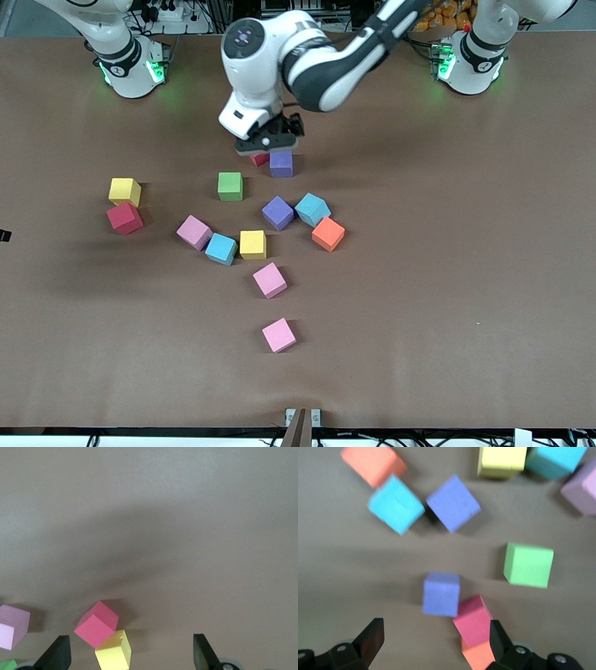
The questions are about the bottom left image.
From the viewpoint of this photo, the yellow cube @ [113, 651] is 430 millimetres away.
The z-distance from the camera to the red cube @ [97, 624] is 410 millimetres.
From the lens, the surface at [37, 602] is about 464 millimetres away.
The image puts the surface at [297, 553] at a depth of 422 millimetres.
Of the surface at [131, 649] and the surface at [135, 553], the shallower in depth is the surface at [135, 553].
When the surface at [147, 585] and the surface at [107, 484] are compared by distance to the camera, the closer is the surface at [107, 484].
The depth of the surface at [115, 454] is 374 millimetres.
